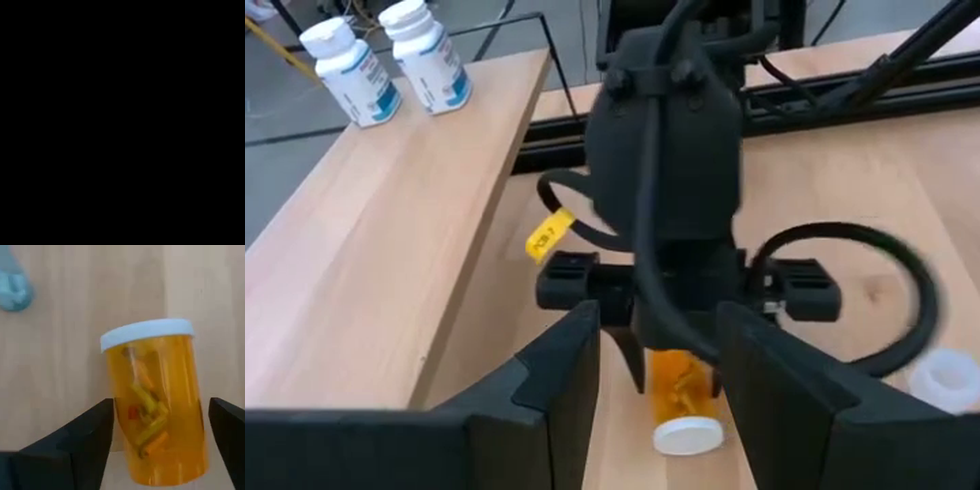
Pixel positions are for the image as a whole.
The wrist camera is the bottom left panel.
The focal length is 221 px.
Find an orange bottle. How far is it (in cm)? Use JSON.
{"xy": [156, 405], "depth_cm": 9.0}
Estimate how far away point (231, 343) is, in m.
0.144
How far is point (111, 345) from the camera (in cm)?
9.6
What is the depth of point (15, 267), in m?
0.102
